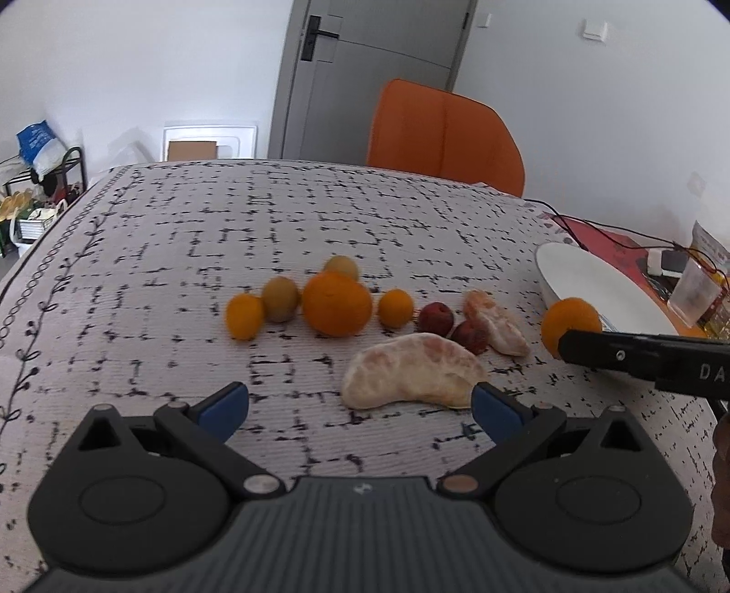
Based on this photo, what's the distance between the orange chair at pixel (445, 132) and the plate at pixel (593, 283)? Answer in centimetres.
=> 60 cm
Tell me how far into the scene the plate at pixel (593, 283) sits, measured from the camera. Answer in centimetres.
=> 33 cm
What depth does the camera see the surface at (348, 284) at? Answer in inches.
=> 8 in
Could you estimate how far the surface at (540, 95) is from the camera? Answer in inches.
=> 39 in
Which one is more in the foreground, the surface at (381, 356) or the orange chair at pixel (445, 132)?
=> The surface at (381, 356)
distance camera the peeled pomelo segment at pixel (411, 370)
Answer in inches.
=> 7 in
